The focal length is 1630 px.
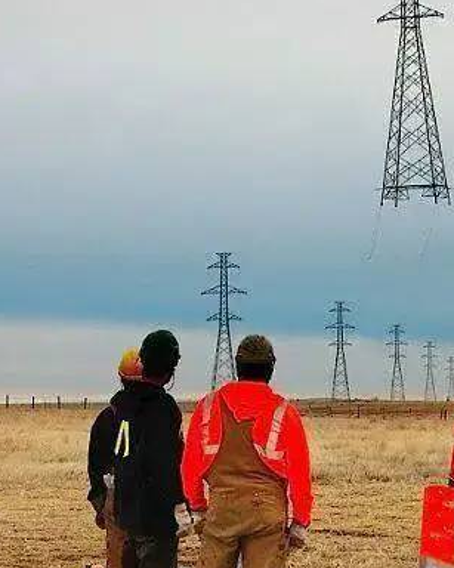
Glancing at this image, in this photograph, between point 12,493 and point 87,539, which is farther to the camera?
point 12,493

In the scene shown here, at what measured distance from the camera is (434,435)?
54.6 m

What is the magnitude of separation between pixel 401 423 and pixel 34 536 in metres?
48.1

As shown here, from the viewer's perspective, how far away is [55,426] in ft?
204

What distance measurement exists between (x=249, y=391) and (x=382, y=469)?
83.2 ft

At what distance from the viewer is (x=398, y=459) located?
39.1 metres

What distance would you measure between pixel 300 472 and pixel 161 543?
4.28ft

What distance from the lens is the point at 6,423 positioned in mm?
66361

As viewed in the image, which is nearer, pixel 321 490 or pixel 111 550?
pixel 111 550

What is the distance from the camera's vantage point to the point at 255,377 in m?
11.0

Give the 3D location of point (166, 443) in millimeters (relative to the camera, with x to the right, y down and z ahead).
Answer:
(-432, 1134, 11803)

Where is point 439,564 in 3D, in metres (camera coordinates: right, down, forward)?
(1.45, 1.91, 11.25)

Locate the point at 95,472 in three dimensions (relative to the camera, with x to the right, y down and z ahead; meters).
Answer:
(-1.05, 1.50, 13.22)

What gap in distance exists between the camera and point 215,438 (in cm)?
1091

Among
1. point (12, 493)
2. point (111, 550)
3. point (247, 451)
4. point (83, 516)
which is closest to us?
point (247, 451)

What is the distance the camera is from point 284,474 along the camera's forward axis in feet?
35.5

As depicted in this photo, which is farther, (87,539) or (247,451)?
(87,539)

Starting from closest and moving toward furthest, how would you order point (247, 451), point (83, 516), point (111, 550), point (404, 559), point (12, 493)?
point (247, 451) → point (111, 550) → point (404, 559) → point (83, 516) → point (12, 493)

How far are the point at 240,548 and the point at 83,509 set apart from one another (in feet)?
53.7

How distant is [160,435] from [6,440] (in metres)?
38.0

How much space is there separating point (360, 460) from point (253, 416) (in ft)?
93.1

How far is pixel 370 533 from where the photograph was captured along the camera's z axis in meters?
22.7

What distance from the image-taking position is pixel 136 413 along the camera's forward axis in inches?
469
